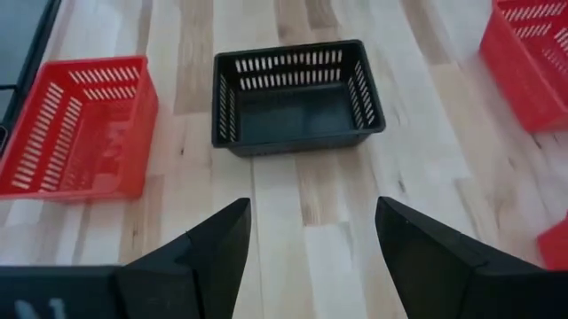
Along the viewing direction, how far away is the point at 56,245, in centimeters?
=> It's 28.0 cm away.
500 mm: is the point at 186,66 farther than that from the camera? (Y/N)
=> N
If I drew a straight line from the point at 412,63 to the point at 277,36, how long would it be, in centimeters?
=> About 17.7 cm.
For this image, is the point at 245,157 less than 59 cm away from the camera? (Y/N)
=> Y
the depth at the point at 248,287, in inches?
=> Looks like 10.1 in.
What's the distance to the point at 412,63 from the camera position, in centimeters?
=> 35.6 cm.
